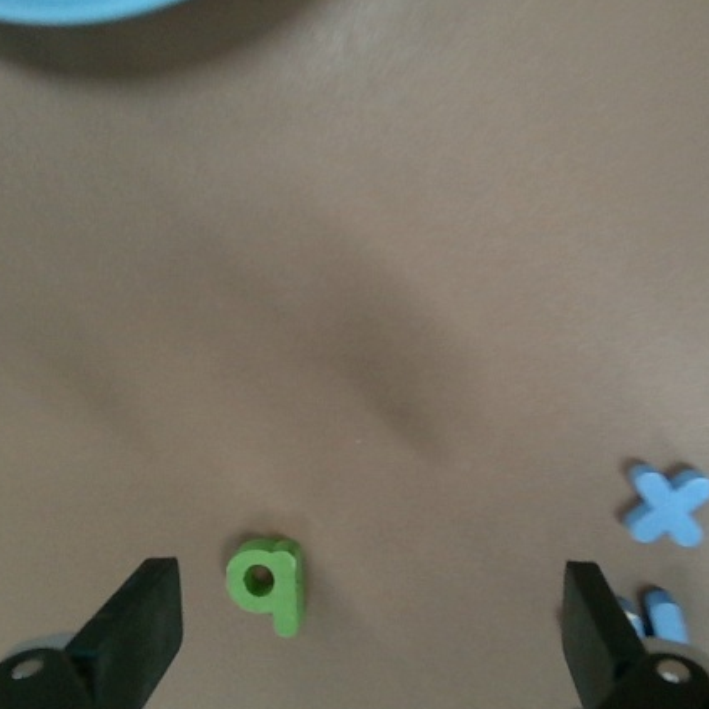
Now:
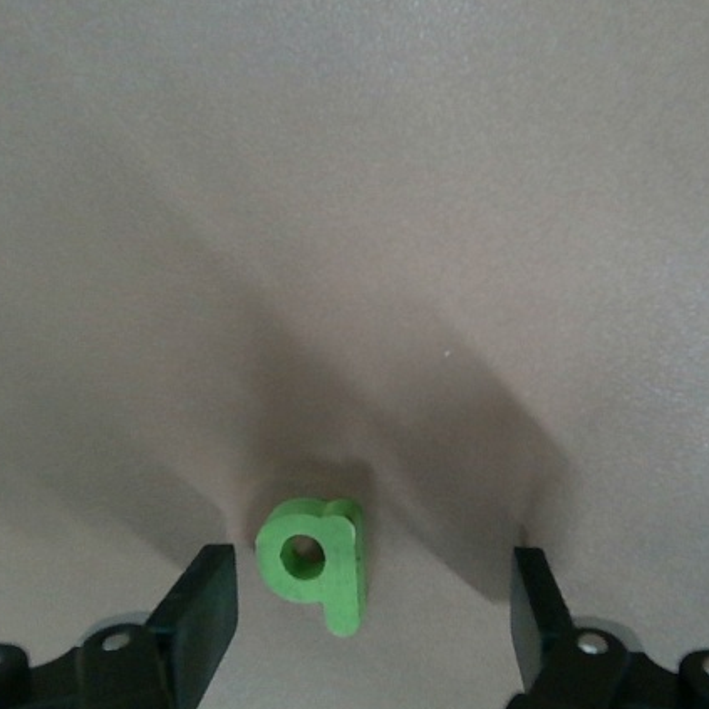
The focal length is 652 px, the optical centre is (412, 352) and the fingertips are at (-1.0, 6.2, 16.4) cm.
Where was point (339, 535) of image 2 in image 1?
[284, 564]
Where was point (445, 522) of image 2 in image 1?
[360, 556]
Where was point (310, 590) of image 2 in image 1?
[264, 604]
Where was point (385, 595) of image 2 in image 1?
[317, 607]
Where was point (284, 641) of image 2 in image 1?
[244, 642]
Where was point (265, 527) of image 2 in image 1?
[233, 559]
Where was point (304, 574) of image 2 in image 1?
[259, 592]
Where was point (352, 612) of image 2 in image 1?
[293, 620]
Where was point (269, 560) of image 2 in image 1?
[235, 583]
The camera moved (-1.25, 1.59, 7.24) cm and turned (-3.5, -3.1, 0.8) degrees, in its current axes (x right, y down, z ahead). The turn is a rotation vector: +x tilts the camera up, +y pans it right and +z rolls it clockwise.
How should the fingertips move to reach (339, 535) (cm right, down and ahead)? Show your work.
Same point in image 1: (284, 564)
Lens distortion: small, but there's too little parallax to triangulate reliably
Estimated depth ≈ 14.7 cm
Right of the camera = (x - centre x) · depth / focal length = (339 - 412) · 14.7 / 652 = -1.6 cm
Down from the camera = (y - centre y) · depth / focal length = (535 - 352) · 14.7 / 652 = 4.1 cm
Offset = (right, down, depth) - fingertips = (-1.6, 4.1, 14.7) - (-1.0, 6.2, 16.4) = (-0.6, -2.1, -1.7) cm
Between the fingers? no
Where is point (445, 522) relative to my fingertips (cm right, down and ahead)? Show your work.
Same point in image 1: (360, 556)
Lens distortion: small
Corrected for the turn = (360, 556) rotated by (3.5, 3.1, -0.8) degrees = (398, 513)
Disparity in x = 398 - 445 = -47 px
Pixels from centre = 398 - 412 = -14 px
Depth = (focal length · move right - pixels from centre · move ahead) / disparity = (652 · (-1.25) - (-14) · 7.24) / (-47) = (-815 - (-101.36)) / (-47) = -713.64 / (-47) = 15.2 cm
Right of the camera = (x - centre x) · depth / focal length = (445 - 412) · 15.2 / 652 = 0.8 cm
Down from the camera = (y - centre y) · depth / focal length = (522 - 352) · 15.2 / 652 = 4.0 cm
Offset = (right, down, depth) - fingertips = (0.8, 4.0, 15.2) - (-1.0, 6.2, 16.4) = (1.8, -2.2, -1.2) cm
Between the fingers? no
